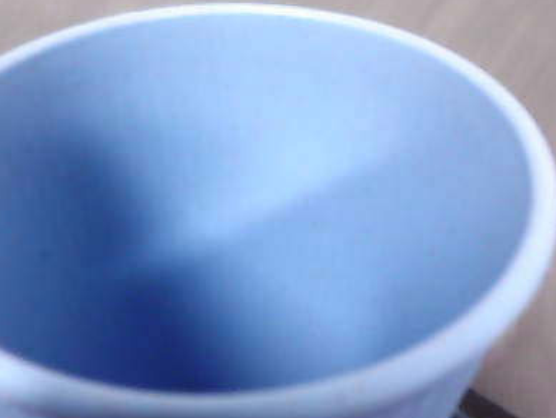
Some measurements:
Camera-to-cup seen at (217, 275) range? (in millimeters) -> 131
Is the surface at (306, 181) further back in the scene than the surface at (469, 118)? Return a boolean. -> True
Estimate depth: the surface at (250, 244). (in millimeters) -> 127
